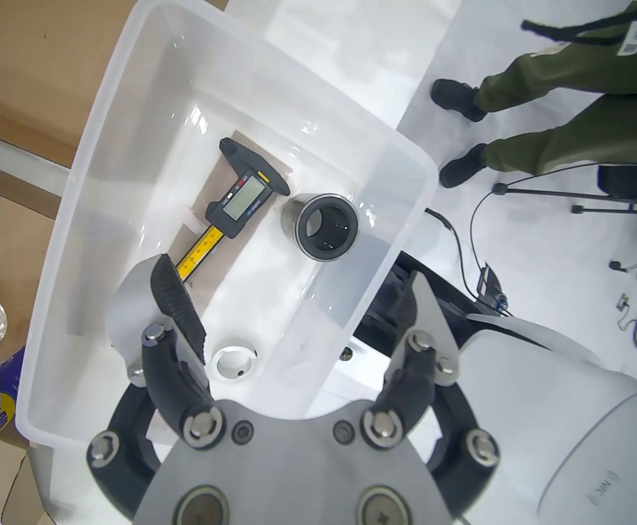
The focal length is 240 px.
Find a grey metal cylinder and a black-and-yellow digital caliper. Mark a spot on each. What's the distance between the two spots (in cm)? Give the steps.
Grey metal cylinder: pixel (321, 223), depth: about 24.7 cm
Black-and-yellow digital caliper: pixel (257, 181), depth: about 20.9 cm
Gap in the image plane: about 6.7 cm
Depth gap = 24.7 - 20.9 = 3.8 cm
Distance = sqrt(gap in the image plane^2 + depth gap^2) = sqrt(6.7^2 + 3.8^2) = 7.7 cm
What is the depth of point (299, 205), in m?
0.187
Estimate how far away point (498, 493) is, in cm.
28.9
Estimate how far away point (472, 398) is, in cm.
35.3
